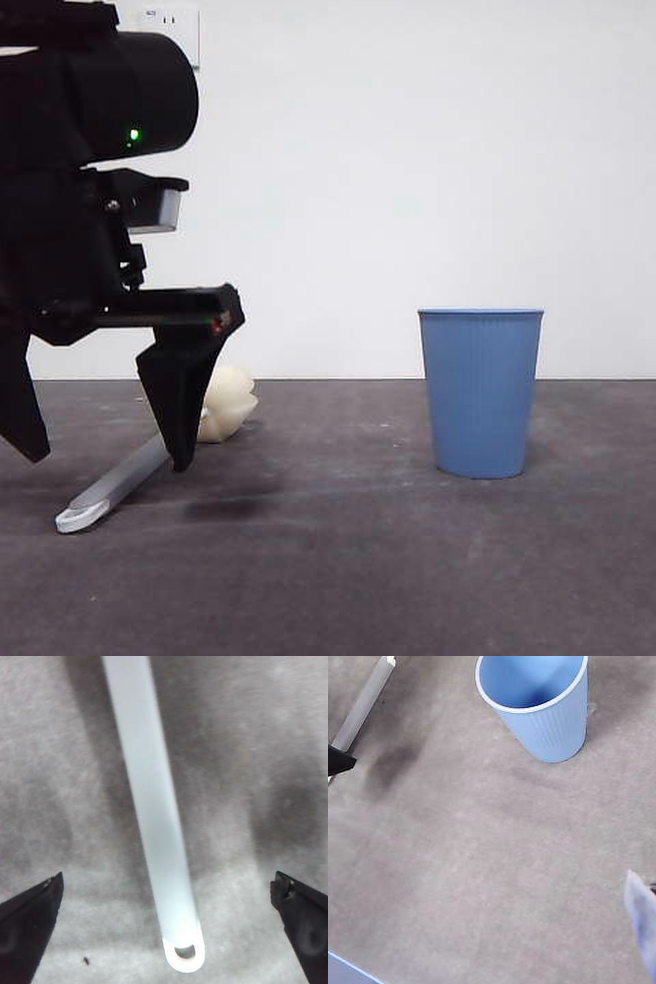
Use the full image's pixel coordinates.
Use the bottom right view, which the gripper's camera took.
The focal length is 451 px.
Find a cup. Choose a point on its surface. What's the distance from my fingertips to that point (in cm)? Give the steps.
Where the fingertips would meet: pixel (474, 890), depth: about 13.4 cm
Cup: pixel (538, 689), depth: about 40.1 cm
Forward = object depth - fingertip depth = 40.1 - 13.4 = 26.7 cm
Right of the fingertips: about 5.6 cm
Down from the fingertips: about -12.7 cm
Straight-line distance = sqrt(forward^2 + right^2 + down^2) = sqrt(26.7^2 + 5.6^2 + (-12.7)^2) = 30.1 cm
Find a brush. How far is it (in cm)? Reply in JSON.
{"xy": [375, 689], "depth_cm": 50.6}
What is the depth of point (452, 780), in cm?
44.0
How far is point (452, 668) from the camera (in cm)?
49.2
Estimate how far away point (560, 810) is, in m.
0.394
